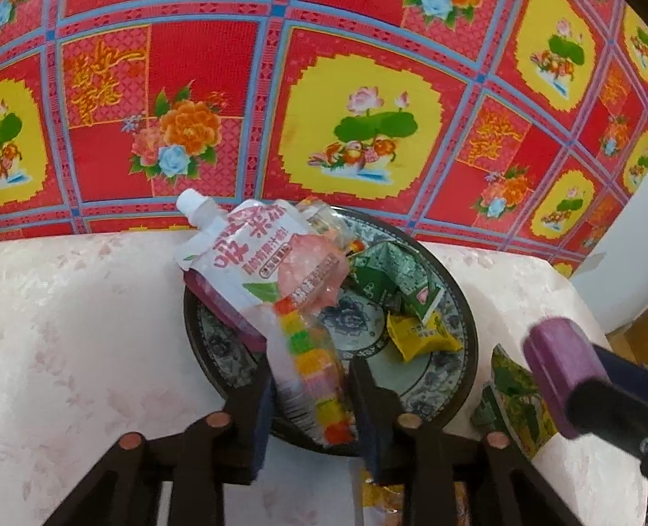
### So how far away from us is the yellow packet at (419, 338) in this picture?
About 15.4 cm.

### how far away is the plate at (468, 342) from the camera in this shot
About 16.4 cm.

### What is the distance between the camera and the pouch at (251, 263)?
About 12.9 cm.

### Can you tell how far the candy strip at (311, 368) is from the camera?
About 10.4 cm.

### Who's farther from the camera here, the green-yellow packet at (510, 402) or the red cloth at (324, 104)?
The red cloth.

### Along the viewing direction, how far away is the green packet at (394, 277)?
About 16.5 cm.

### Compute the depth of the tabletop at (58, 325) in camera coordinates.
About 11.6 cm.

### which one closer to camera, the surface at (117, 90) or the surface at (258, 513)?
The surface at (258, 513).

